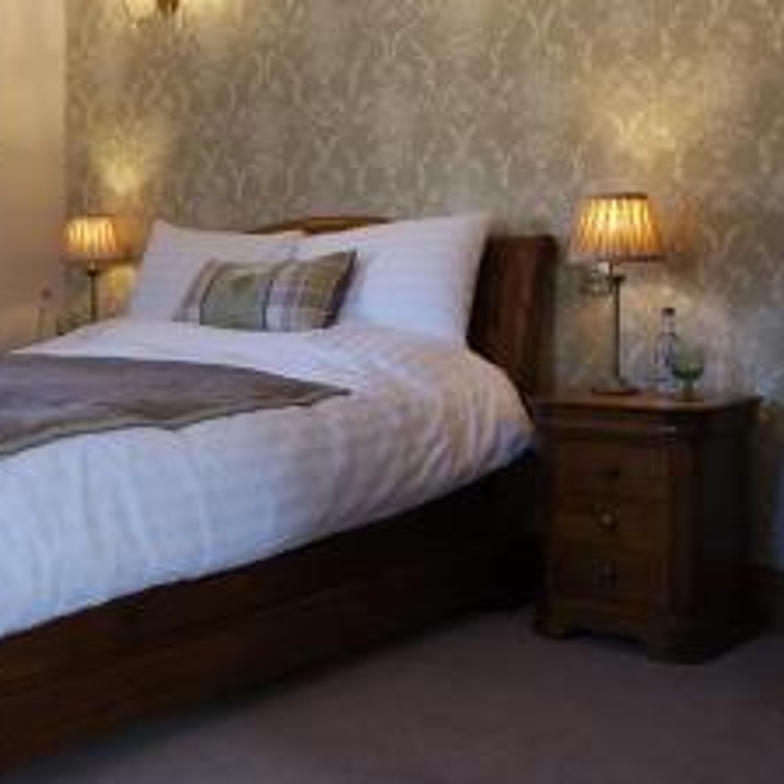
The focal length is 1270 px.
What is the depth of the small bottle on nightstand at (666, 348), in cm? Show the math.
Opposite edges: (667, 305), (663, 392)
Physical size: about 23.8 cm
Apparent size = sqrt((667 - 663)^2 + (392 - 305)^2) = 87 px
Depth = focal length * physical size / apparent size = 1270 * 23.8 / 87 = 347.4 cm
